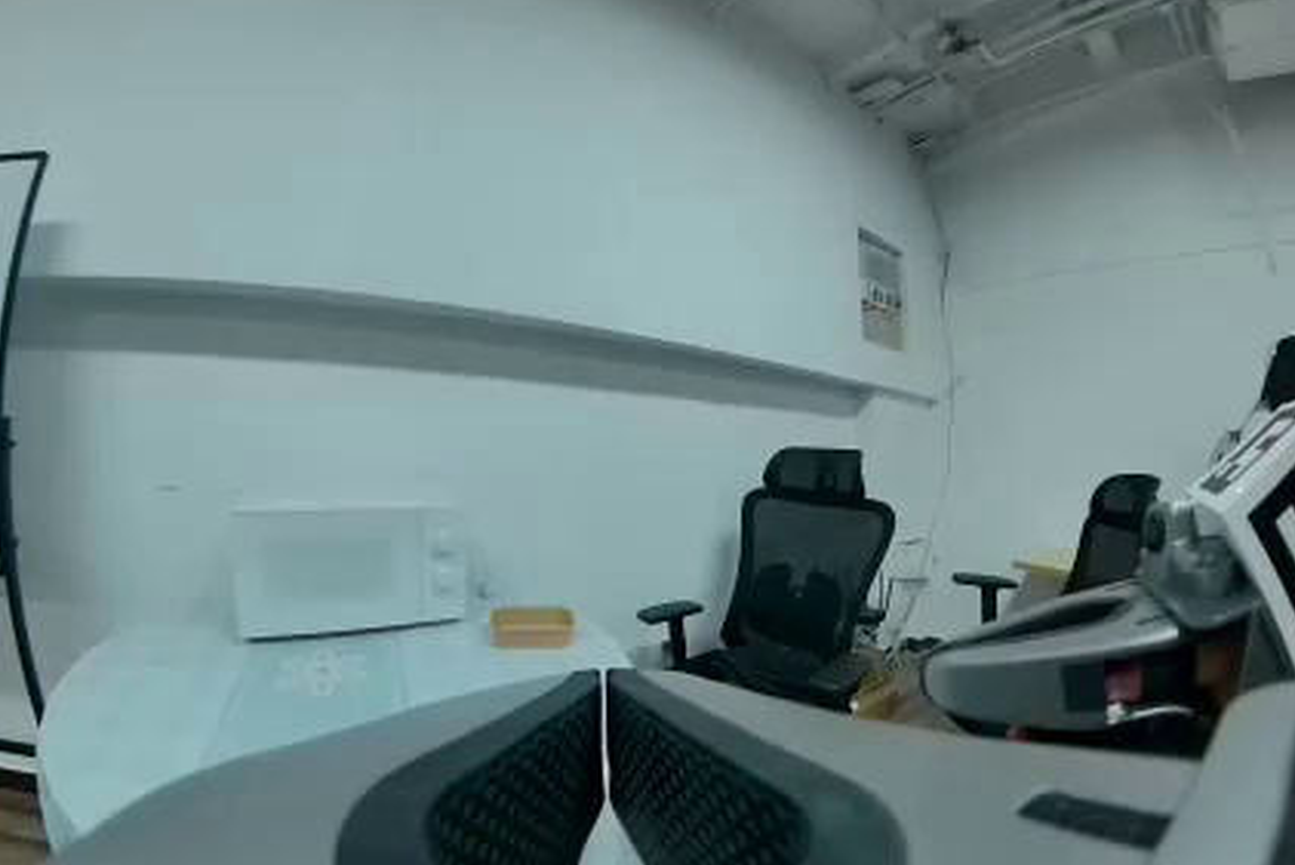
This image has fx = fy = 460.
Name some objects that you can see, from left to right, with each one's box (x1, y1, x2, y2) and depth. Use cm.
1. white microwave: [234, 502, 471, 640]; 75.1 cm
2. brown wooden box: [489, 606, 575, 650]; 91.7 cm
3. black office chair: [637, 446, 895, 711]; 135.3 cm

